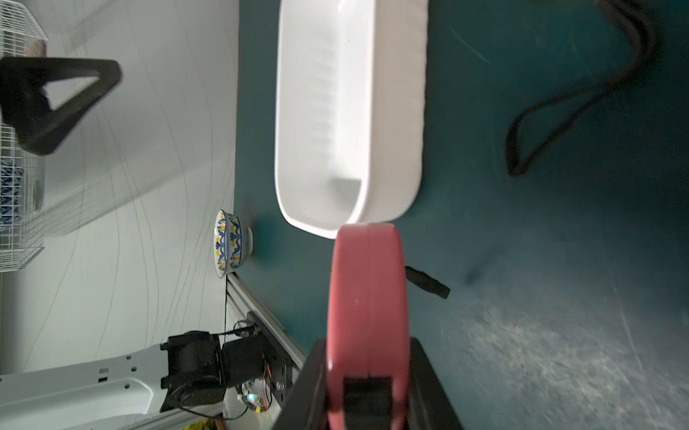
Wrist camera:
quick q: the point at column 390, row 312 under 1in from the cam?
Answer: No
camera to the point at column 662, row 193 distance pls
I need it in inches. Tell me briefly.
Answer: Looks like 4.7in.
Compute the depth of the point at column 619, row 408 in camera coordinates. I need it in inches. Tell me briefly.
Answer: Roughly 5.4in.
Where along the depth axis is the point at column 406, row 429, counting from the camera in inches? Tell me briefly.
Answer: It's roughly 3.1in from the lens.
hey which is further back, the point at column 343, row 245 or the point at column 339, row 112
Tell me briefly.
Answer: Probably the point at column 339, row 112.
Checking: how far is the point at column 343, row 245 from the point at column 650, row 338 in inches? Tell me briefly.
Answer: Around 5.7in, point to point.
